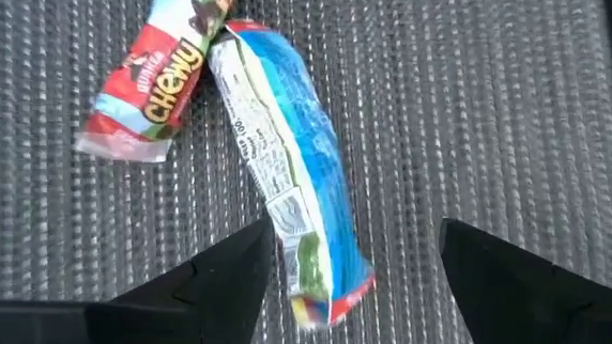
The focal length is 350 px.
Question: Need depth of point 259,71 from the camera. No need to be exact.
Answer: Approx. 14 centimetres

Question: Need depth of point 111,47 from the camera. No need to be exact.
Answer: Approx. 16 centimetres

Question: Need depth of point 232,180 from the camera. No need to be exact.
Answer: Approx. 16 centimetres

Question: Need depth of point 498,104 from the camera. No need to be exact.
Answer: Approx. 17 centimetres

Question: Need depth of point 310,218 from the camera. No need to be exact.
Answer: Approx. 13 centimetres

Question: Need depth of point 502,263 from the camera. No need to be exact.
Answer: Approx. 7 centimetres

